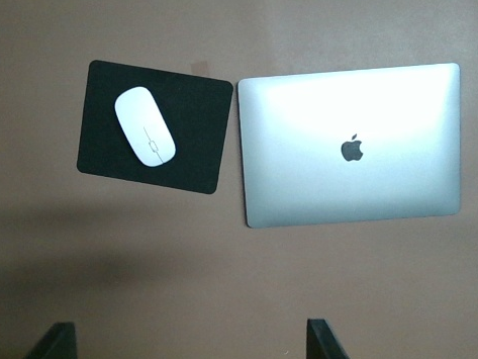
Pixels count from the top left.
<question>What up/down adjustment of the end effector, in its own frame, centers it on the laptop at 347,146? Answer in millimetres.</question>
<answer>up 77</answer>
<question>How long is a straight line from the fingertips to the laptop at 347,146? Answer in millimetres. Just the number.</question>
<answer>443</answer>
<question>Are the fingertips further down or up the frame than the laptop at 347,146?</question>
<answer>down</answer>
